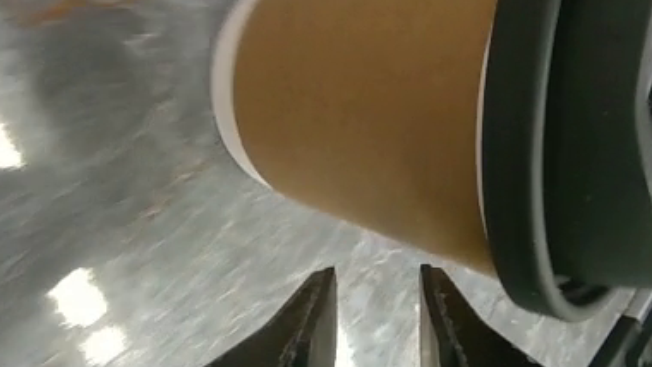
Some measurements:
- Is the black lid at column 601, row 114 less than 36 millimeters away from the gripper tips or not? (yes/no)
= No
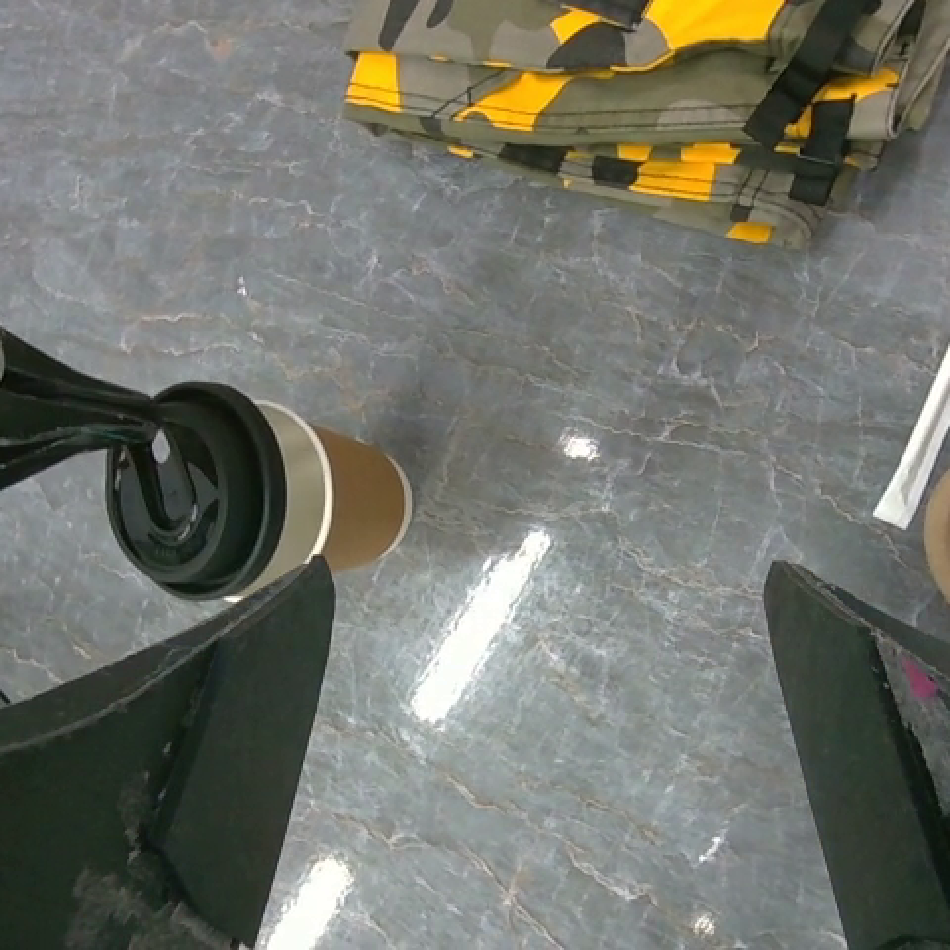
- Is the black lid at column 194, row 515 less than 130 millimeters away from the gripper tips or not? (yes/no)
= No
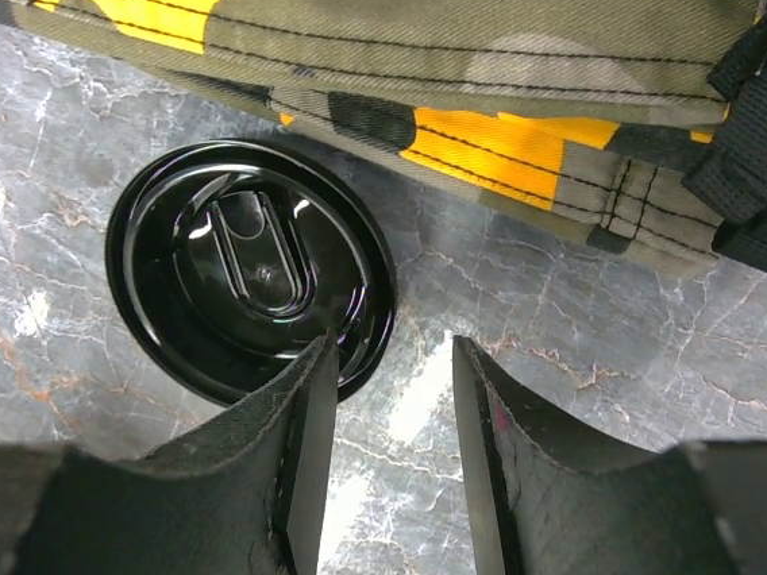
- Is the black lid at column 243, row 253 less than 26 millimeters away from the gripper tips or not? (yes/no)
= No
